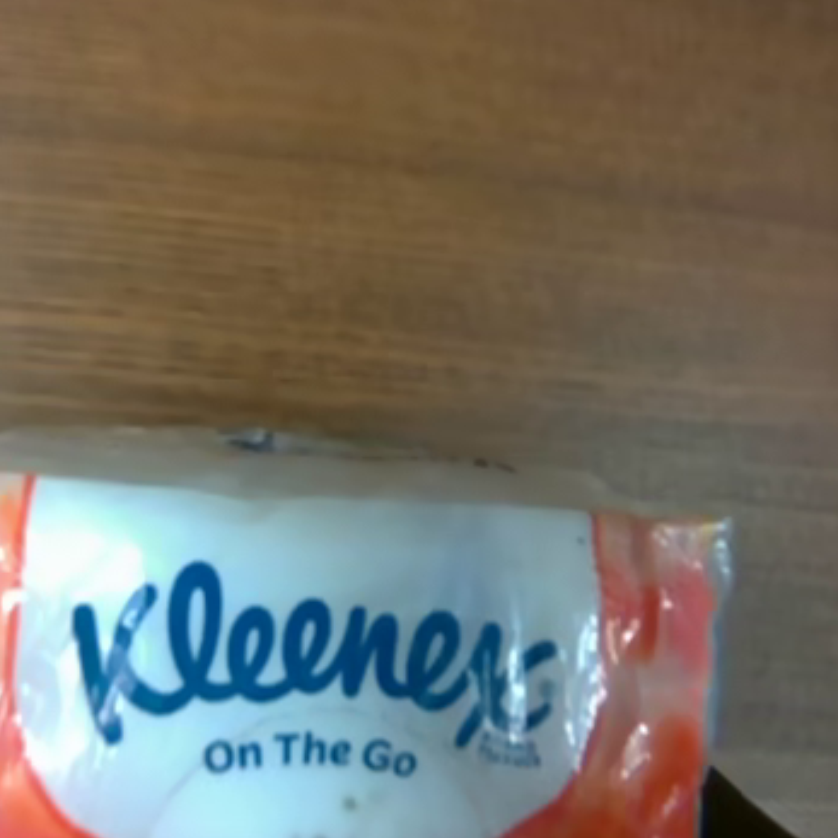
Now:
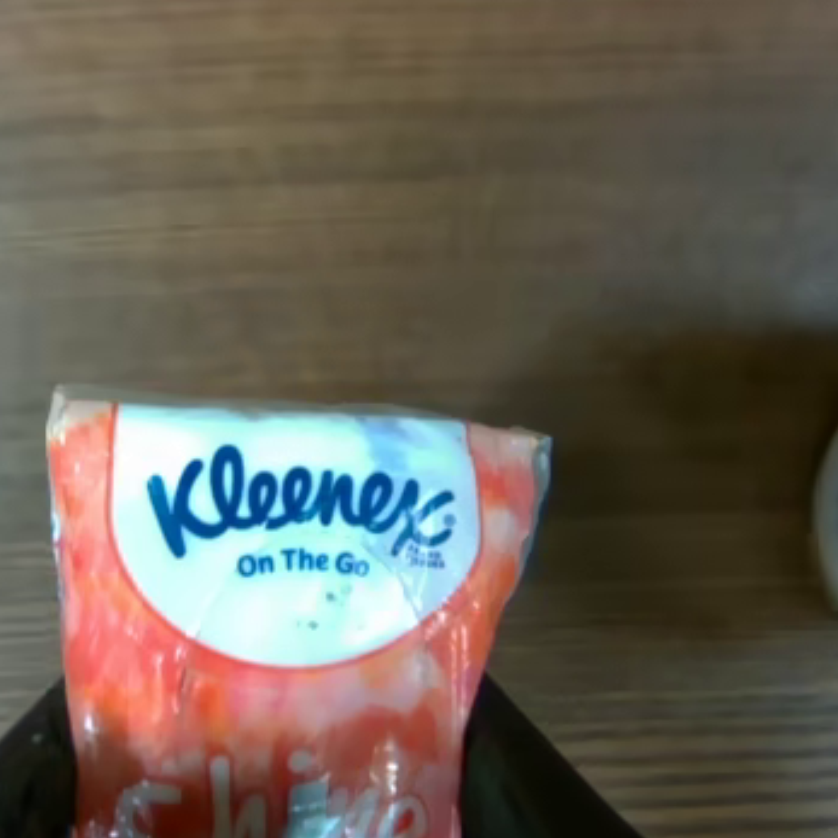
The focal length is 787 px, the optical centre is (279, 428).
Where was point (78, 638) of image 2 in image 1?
moved
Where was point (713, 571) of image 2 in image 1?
hidden
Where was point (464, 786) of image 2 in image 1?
on the gripper
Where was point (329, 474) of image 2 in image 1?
moved
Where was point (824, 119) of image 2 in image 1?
[532, 440]
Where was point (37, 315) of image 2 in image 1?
out of view
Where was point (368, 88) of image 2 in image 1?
[182, 376]
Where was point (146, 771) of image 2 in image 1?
moved
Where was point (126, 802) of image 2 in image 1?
moved
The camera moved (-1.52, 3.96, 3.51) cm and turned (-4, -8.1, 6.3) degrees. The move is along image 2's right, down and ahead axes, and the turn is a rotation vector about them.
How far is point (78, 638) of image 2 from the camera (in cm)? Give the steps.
In image 1: it moved, so can't triangulate
Depth ≈ 7.3 cm
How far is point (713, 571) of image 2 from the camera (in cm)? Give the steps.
In image 1: hidden, so can't triangulate
Depth ≈ 15.5 cm
